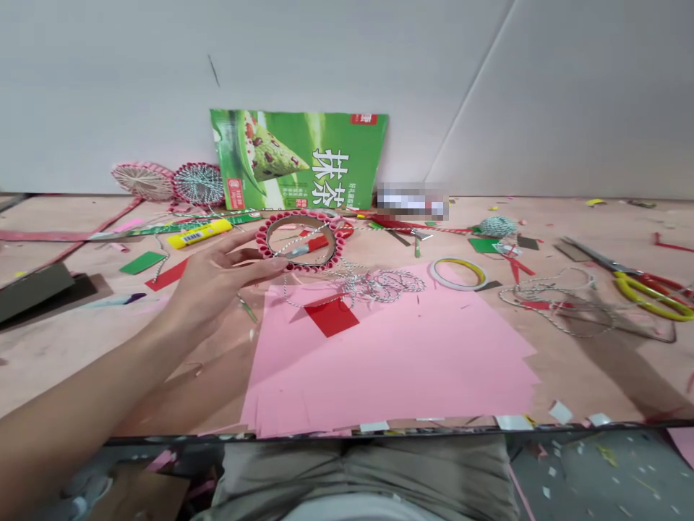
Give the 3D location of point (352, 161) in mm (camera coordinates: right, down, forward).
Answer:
(10, -271, 471)

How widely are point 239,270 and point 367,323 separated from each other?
0.197 meters

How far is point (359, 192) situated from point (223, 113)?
31.2 cm

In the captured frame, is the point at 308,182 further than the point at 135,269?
Yes

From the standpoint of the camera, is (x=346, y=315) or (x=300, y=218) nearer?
(x=300, y=218)

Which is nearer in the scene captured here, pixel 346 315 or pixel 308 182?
pixel 346 315

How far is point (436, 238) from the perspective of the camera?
0.487 m

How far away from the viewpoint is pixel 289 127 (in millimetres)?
425

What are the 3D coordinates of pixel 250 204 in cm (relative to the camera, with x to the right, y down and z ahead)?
(-22.0, -16.7, 50.3)

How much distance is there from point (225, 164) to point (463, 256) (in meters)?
0.525

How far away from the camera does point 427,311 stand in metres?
0.345

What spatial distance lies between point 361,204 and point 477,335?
39.9 cm

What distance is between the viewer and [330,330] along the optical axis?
12.04 inches

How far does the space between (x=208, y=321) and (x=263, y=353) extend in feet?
0.343

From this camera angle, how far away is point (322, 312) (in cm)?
32.7

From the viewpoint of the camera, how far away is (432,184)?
1.873 ft

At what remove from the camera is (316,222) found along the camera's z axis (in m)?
0.271

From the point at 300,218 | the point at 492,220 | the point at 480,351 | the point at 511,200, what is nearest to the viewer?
the point at 300,218

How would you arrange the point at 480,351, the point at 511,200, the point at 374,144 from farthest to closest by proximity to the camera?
the point at 511,200 → the point at 374,144 → the point at 480,351

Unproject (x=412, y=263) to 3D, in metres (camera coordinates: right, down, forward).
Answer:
(0.118, 0.007, 0.424)

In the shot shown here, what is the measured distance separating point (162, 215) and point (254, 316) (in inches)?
15.85

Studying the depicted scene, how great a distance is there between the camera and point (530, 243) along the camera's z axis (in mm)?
510

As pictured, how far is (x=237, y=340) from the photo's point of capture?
0.936 feet
